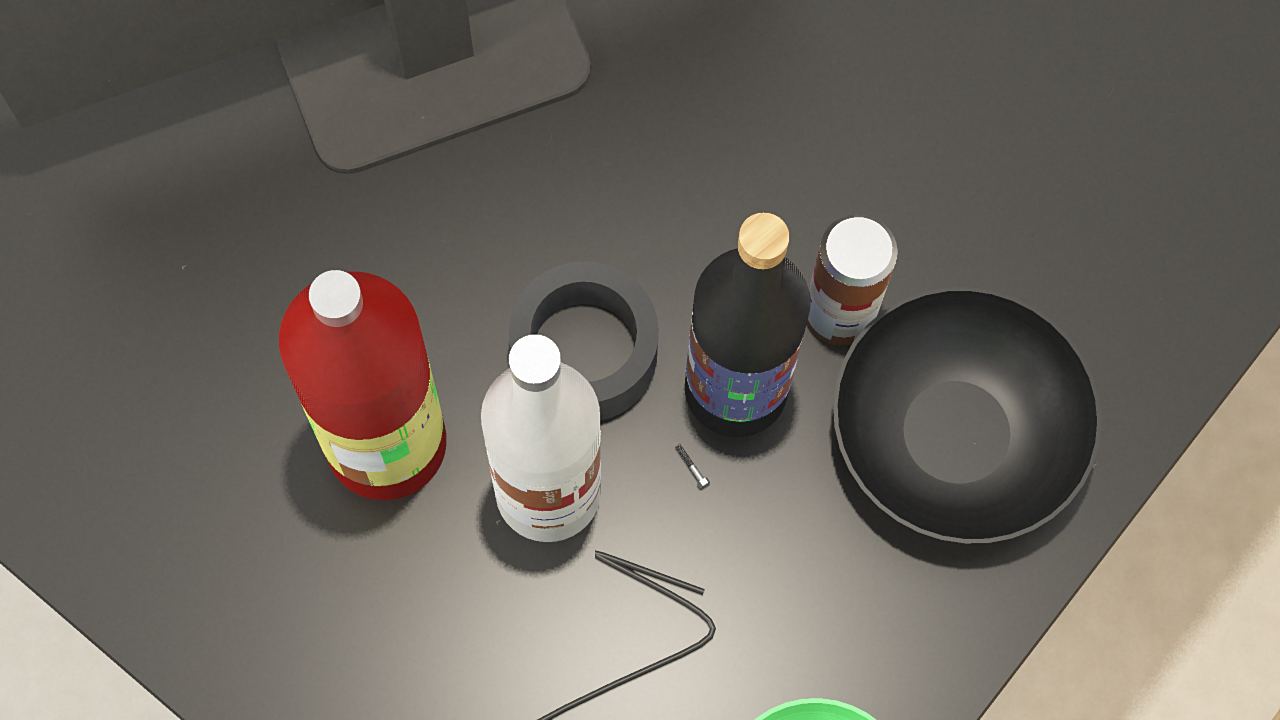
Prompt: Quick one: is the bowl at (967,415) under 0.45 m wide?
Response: yes

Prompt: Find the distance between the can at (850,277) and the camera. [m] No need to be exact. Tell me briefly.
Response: Roughly 1.5 m.

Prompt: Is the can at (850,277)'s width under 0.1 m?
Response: yes

